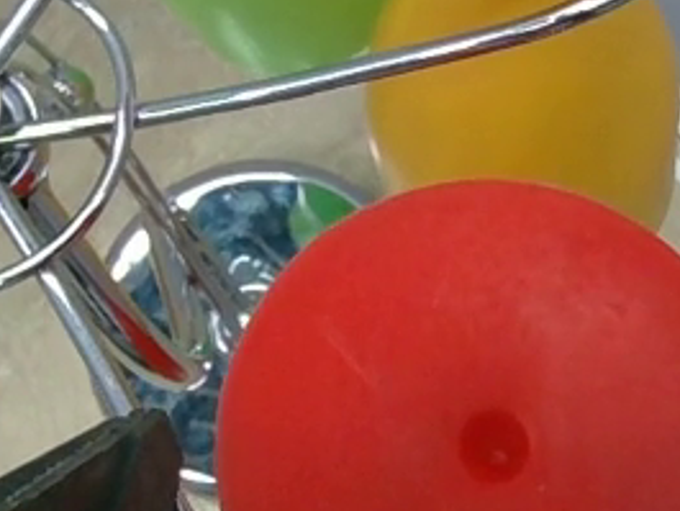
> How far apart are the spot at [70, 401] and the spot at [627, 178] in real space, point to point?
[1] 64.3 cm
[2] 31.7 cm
2
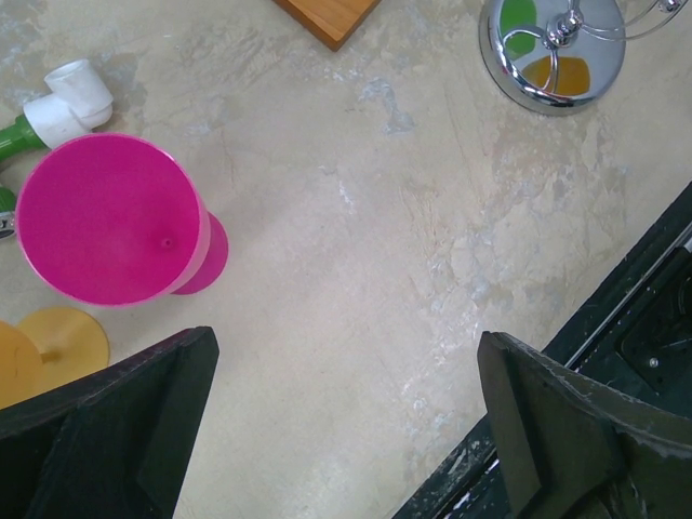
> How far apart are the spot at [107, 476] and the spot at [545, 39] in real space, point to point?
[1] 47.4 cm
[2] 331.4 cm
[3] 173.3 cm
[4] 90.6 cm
1
